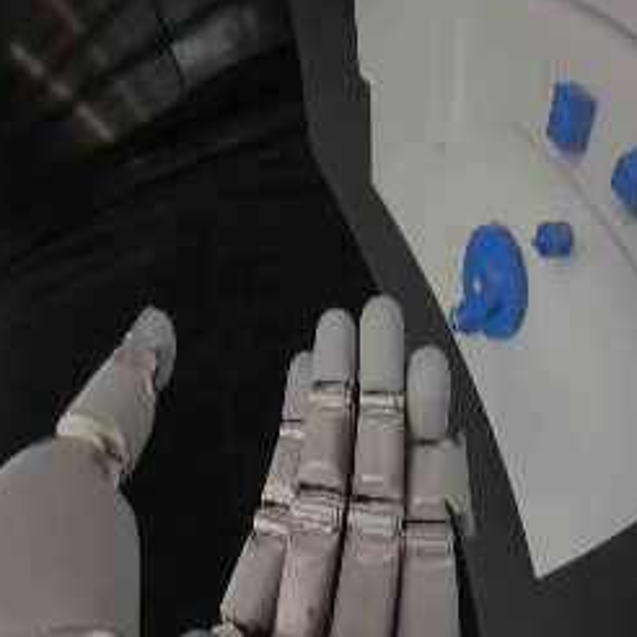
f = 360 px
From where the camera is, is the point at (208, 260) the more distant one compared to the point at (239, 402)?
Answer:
yes
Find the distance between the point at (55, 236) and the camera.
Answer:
119.7 centimetres
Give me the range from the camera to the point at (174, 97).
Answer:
105.7 centimetres
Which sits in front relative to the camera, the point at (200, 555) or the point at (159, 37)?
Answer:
the point at (200, 555)
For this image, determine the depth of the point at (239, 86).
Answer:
108.8 centimetres
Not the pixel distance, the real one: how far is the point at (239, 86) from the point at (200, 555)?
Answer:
110.0 centimetres
